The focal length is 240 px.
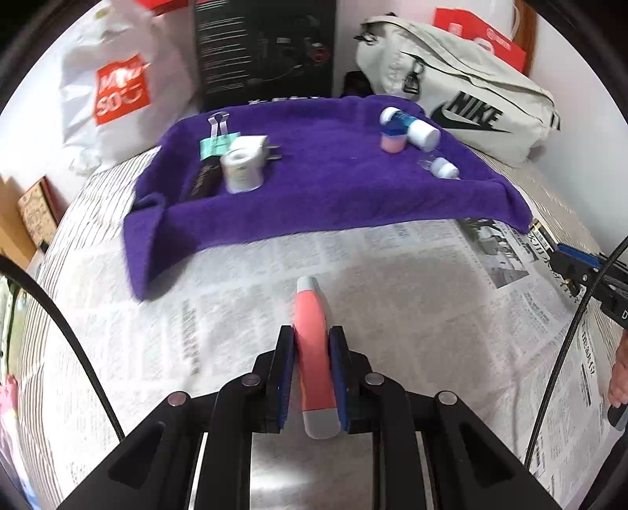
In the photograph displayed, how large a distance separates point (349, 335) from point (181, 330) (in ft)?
0.324

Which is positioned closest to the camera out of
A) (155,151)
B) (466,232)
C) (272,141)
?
(466,232)

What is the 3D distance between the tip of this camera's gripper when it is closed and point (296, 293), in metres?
0.025

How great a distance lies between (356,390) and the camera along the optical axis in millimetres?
73

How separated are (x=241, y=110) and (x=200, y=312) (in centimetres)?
25.7

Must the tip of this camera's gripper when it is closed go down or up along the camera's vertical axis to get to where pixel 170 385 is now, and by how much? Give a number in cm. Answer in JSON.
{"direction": "down", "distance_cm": 2.8}

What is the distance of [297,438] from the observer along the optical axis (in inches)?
3.73

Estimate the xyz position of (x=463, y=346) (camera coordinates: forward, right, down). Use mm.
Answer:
(121, 94, 45)

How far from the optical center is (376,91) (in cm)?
32.1

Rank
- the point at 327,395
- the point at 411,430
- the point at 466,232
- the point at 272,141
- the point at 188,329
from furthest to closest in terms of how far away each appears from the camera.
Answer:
the point at 272,141
the point at 466,232
the point at 188,329
the point at 327,395
the point at 411,430

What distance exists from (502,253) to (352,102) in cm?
26.3

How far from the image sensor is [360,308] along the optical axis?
0.454 ft

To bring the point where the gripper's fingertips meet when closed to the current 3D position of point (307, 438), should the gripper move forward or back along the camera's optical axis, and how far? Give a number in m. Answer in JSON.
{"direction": "back", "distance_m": 0.036}

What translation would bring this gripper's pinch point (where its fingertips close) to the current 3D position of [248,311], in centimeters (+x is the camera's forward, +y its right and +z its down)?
(0.5, -3.6, -1.2)

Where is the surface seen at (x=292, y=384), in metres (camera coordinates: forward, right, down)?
(0.113, -0.009, 0.056)

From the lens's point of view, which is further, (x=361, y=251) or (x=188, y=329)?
(x=361, y=251)

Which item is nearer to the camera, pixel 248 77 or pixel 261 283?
pixel 261 283

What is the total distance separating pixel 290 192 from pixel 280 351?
0.094 metres

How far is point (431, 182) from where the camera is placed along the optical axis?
153 mm

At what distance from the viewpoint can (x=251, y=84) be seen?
10.86 inches

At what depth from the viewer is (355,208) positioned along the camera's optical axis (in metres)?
0.158

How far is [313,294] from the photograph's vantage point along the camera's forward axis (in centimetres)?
13.4

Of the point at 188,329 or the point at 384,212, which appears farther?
the point at 384,212

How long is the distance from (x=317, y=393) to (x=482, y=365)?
0.343 feet

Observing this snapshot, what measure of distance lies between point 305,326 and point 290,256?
5.6cm

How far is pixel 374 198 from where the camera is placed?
15.3cm

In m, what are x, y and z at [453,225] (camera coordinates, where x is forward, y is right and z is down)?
(0.182, 0.126, -0.041)
